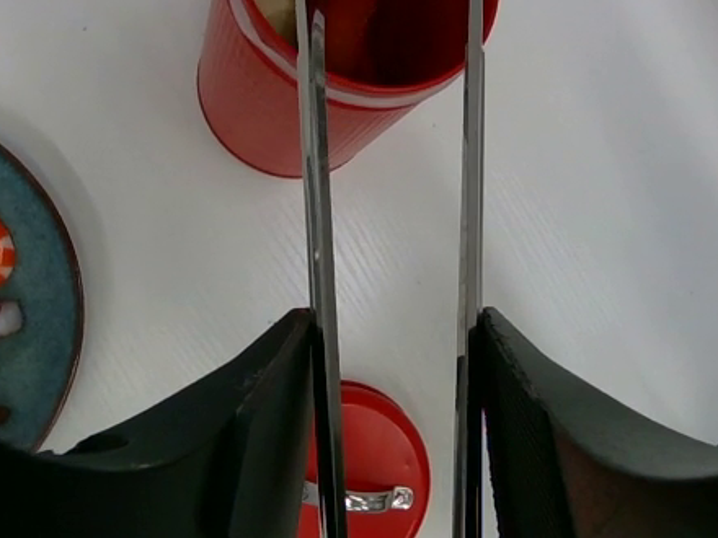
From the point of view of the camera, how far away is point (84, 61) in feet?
1.10

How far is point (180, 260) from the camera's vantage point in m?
0.34

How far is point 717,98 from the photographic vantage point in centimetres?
46.0

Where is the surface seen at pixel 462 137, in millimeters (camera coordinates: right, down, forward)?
(65, -83, 395)

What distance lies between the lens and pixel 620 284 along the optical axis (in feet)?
1.40

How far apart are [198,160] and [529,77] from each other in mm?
222

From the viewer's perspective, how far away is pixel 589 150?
0.42 metres

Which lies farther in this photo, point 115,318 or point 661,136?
point 661,136

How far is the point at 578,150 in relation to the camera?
422mm

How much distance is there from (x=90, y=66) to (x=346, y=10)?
0.471 feet

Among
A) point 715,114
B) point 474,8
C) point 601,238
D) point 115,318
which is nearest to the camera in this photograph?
point 474,8

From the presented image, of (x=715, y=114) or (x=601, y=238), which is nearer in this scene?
(x=601, y=238)

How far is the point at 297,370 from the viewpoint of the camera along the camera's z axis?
0.12 meters

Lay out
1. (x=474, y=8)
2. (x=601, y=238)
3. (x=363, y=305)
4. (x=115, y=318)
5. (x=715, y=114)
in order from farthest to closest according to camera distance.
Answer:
(x=715, y=114) → (x=601, y=238) → (x=363, y=305) → (x=115, y=318) → (x=474, y=8)

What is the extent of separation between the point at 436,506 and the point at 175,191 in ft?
0.77

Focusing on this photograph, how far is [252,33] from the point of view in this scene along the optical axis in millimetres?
219

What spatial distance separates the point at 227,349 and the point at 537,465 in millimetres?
279

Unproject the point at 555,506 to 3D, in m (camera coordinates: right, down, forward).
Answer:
(0.024, 0.029, 0.079)

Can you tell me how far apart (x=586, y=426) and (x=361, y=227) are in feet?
0.98

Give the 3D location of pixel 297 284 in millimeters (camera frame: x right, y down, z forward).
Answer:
(-34, 8, 362)

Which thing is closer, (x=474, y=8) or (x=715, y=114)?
(x=474, y=8)

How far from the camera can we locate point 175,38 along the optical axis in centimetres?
35.1

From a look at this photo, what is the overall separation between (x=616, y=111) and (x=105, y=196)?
335 millimetres
